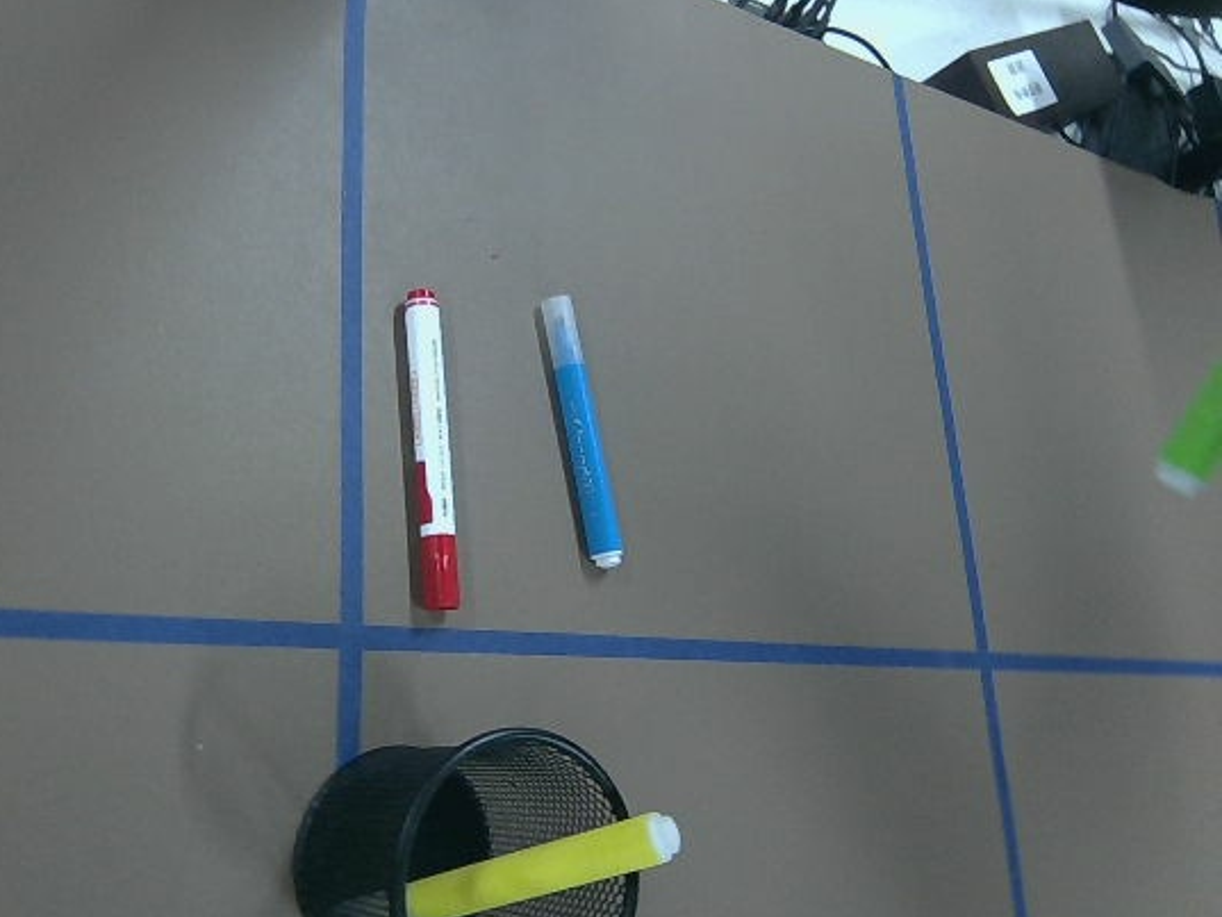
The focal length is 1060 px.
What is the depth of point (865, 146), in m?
0.690
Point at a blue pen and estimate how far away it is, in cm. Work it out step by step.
Pixel: (576, 403)
Opposite edges: (554, 296), (609, 568)
Size in the image = sqrt((609 - 554)^2 + (568 - 296)^2) = 278 px
Real size: about 13.4 cm
Depth = focal length * real size / size in the image = 1060 * 13.4 / 278 = 51.1 cm
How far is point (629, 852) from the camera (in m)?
0.336
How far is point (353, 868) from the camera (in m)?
0.363
